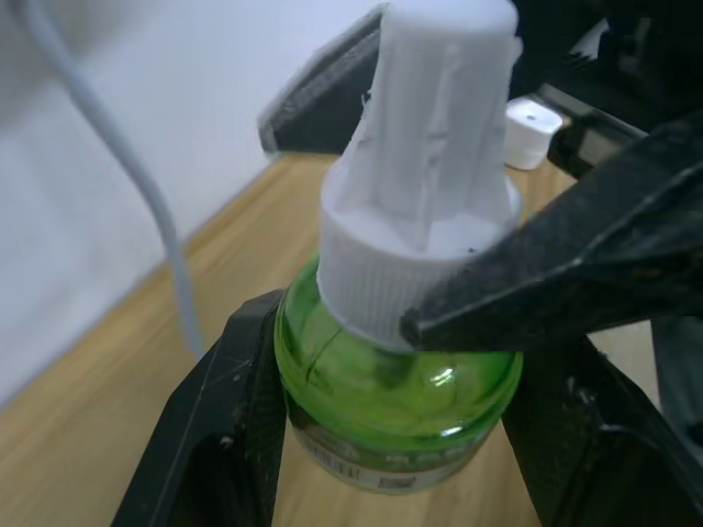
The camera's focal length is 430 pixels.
(1) Looking at this photo, what's the depth of the green bottle at (395, 391)?
Solution: 6 centimetres
(2) At what distance from the camera does the spot at (305, 437) appear?
Solution: 7 centimetres
(3) Who's farther from the camera here, the spot at (193, 384) or the spot at (26, 148)?
Solution: The spot at (26, 148)
